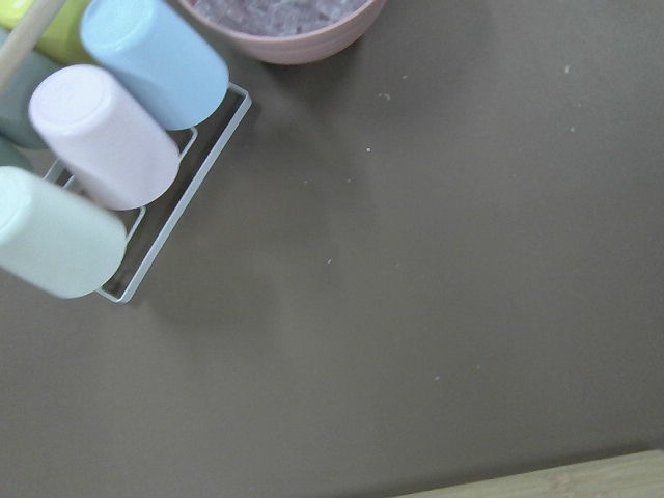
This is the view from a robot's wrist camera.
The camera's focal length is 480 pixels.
(1) Which is the far one, the spot at pixel 195,481 or the spot at pixel 137,162? Use a full sentence.
Solution: Of the pair the spot at pixel 195,481 and the spot at pixel 137,162, the one farther out is the spot at pixel 195,481.
(2) depth of the spot at pixel 286,278
Use a full sentence.
Solution: From the viewpoint of this photo, the spot at pixel 286,278 is 42.8 centimetres away.
(3) Looking at this photo, is the spot at pixel 308,67 farther from the camera than the spot at pixel 379,429?
Solution: yes
(4) Estimate, in the real 3D scene, the distance from the spot at pixel 286,278 to the spot at pixel 149,131. Use a full sentence.
Solution: The spot at pixel 286,278 and the spot at pixel 149,131 are 16.6 centimetres apart.
